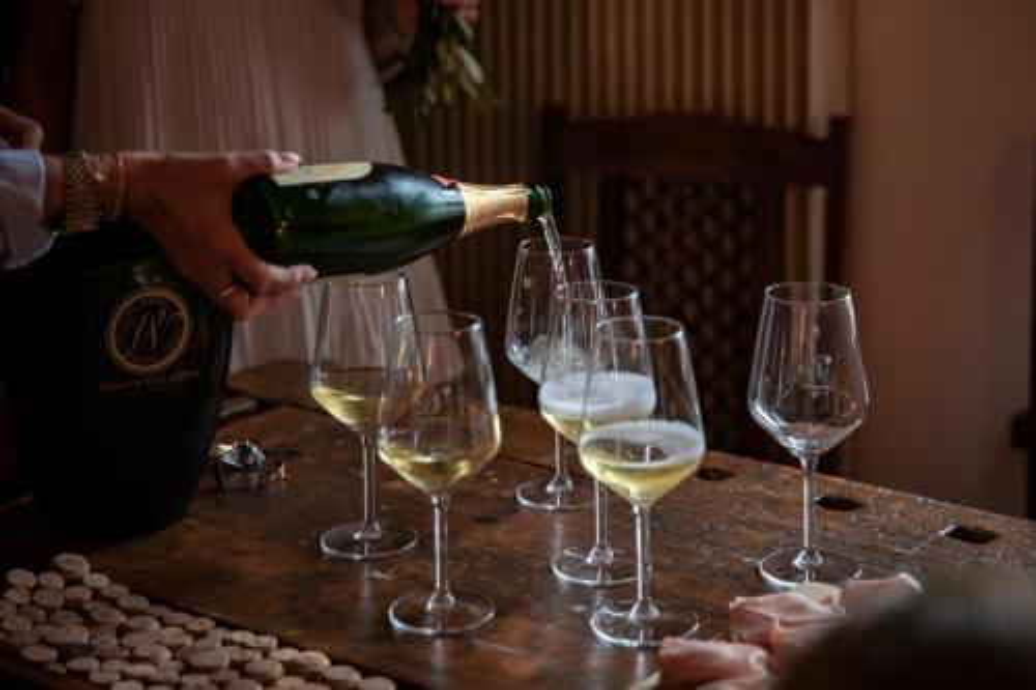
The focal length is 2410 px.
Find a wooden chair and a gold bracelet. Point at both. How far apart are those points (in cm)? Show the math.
Wooden chair: at (699, 228), depth ≈ 342.7 cm
Gold bracelet: at (79, 195), depth ≈ 195.3 cm
Difference across the image ≈ 61.3 cm
Depth difference = 342.7 − 195.3 = 147.4 cm
Straight-line distance = √(difference across the image² + depth difference²) = √(61.3² + 147.4²) = 159.6 cm
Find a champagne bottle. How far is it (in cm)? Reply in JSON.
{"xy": [371, 216], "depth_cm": 204.0}
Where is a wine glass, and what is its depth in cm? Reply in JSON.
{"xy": [643, 450], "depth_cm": 180.6}
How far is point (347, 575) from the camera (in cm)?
197.0
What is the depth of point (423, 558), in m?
2.00
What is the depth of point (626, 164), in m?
3.40
